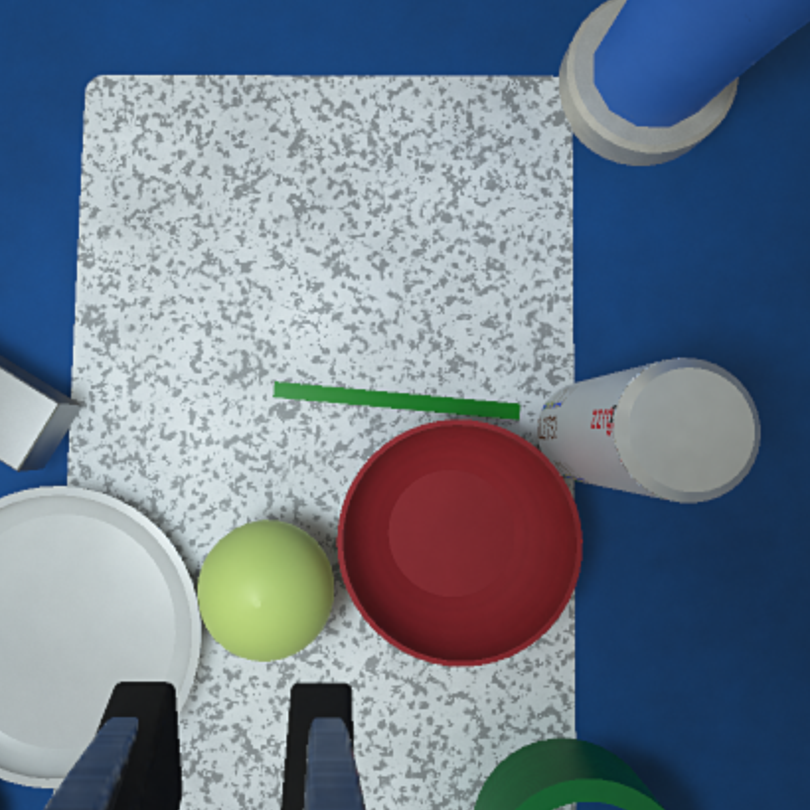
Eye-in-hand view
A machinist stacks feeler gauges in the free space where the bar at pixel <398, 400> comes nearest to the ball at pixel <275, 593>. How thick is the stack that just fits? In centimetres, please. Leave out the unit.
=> 6.6
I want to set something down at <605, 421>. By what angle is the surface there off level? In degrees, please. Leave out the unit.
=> 89
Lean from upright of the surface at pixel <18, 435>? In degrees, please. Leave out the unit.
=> 90
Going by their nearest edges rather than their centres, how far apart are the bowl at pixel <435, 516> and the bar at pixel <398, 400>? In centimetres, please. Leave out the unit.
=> 1.6
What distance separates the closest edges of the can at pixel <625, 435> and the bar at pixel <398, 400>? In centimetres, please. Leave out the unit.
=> 1.0
